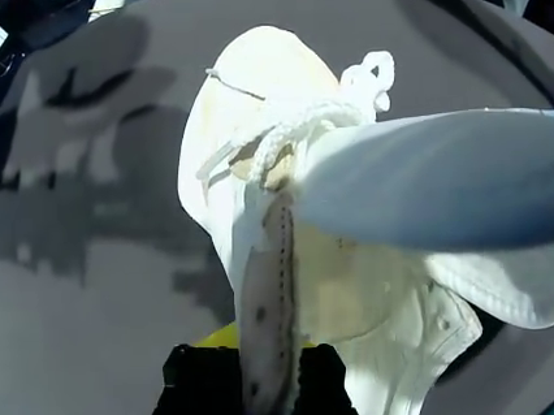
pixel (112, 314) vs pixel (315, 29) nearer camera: Pixel (112, 314).
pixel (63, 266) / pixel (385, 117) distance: 31.0 cm.
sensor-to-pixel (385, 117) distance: 20.6 cm.
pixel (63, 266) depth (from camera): 19.1 cm.
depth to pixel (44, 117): 21.2 cm.
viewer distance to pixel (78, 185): 20.1 cm.
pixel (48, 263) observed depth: 19.1 cm.
